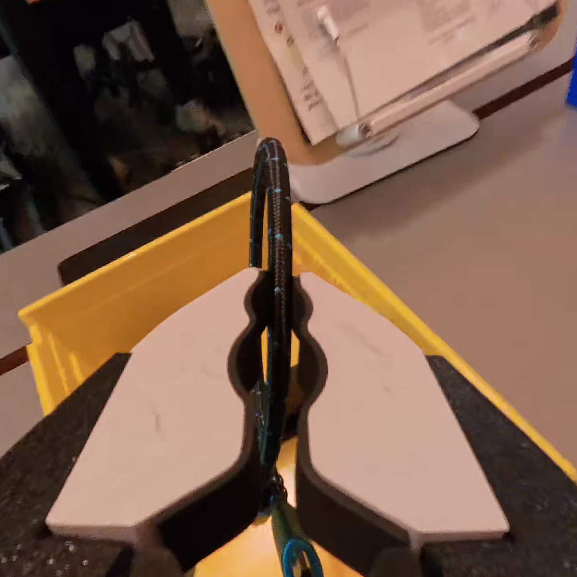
1. Work out how far the yellow bin at <145, 290> is from the camera's viewpoint. Give it in millimetres. Digits only.
365
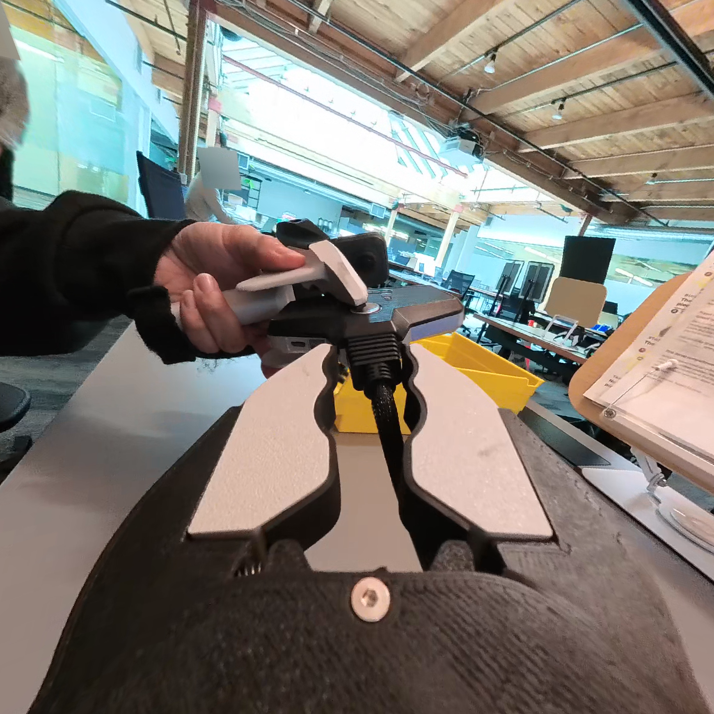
2. Work out how far the surface at <625, 64> is from the camera's viewpoint. Give it in millimetres. Digits only.
3137
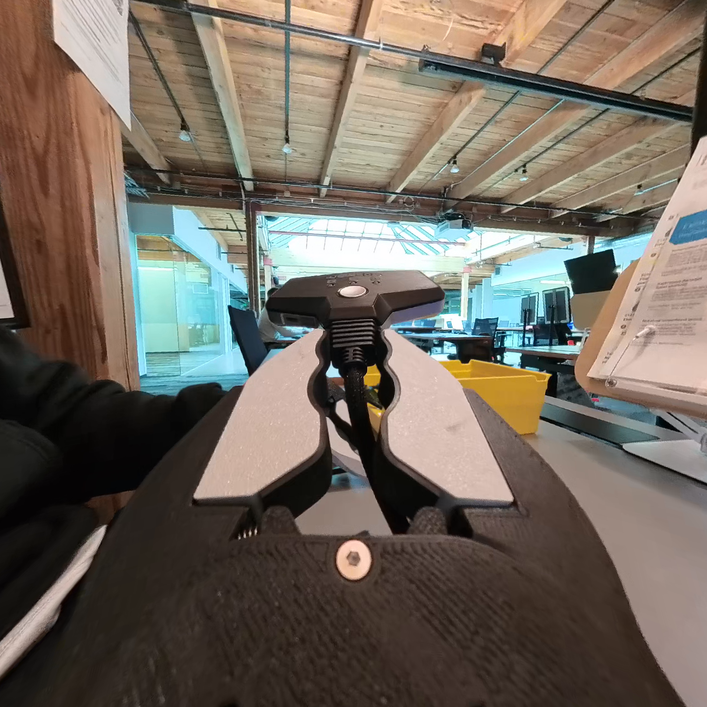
3. Work out how far the dark sleeve at <76, 432> is from the camera's viewpoint. Give it in millimetres. Digits only.
328
